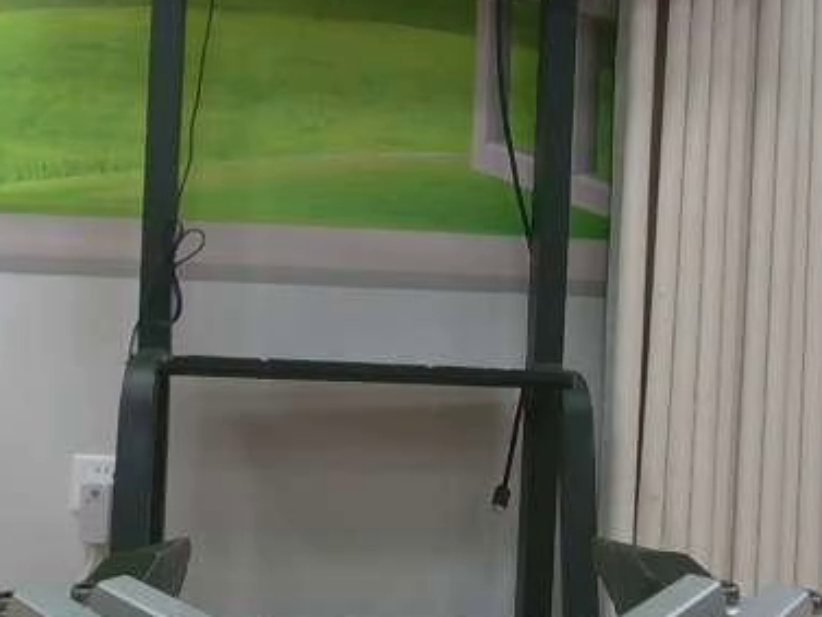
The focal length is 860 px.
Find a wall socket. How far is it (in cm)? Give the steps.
Pixel: (92, 472)
Edge pixels: (85, 543), (94, 457)
Size in the image = √((94 − 85)² + (543 − 457)²) = 86 px
True size ≈ 12.2 cm
Depth = focal length × true size ÷ size in the image = 860 × 12.2 ÷ 86 = 122.0 cm
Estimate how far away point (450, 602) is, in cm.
126.3
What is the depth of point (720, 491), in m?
1.13
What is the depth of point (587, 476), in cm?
100.9
